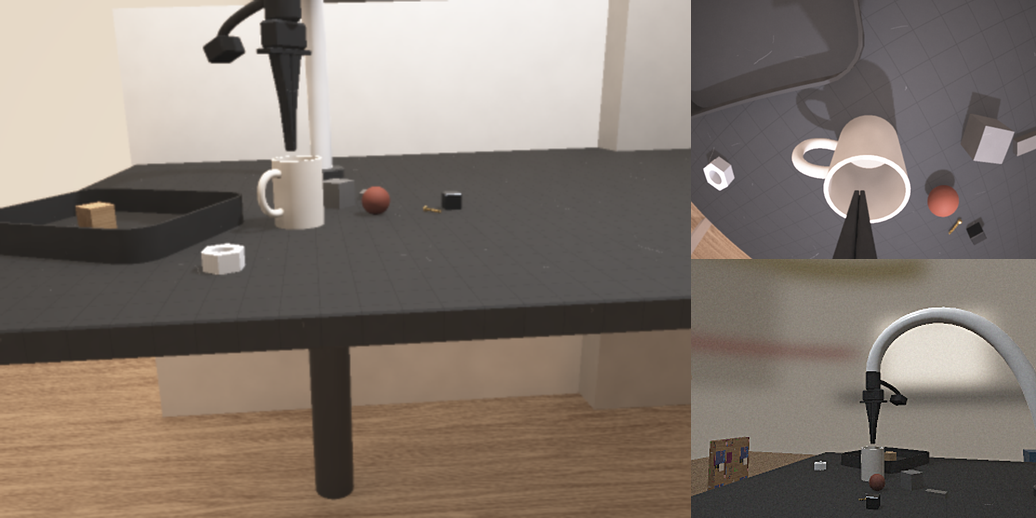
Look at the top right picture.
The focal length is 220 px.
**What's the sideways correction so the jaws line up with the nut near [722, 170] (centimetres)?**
That's 19.0 centimetres left.

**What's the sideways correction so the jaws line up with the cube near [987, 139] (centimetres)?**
That's 12.3 centimetres right.

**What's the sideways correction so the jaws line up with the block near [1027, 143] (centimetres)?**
That's 20.7 centimetres right.

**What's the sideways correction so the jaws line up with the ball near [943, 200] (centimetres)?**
That's 9.0 centimetres right.

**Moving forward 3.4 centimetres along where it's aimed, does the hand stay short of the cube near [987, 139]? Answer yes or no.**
yes

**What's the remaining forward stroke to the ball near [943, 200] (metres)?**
The ball near [943, 200]: 0.063 metres.

